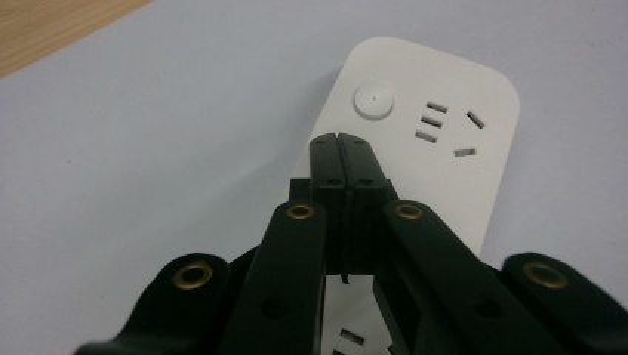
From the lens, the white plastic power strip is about 12.1 centimetres away.
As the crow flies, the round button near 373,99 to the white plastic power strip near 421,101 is 1.8 centimetres.
